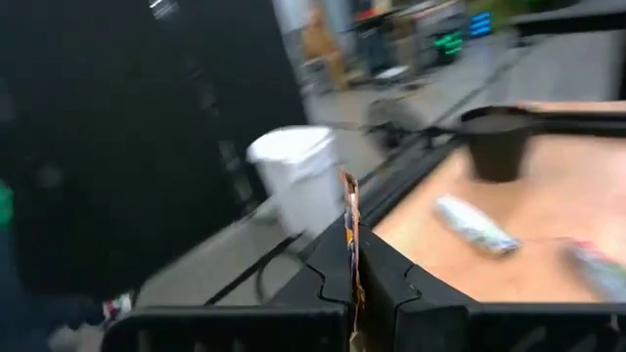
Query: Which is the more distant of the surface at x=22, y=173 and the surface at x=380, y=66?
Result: It would be the surface at x=380, y=66.
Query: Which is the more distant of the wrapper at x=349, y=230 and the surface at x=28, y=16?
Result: It would be the surface at x=28, y=16.
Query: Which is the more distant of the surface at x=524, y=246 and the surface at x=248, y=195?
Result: It would be the surface at x=248, y=195.
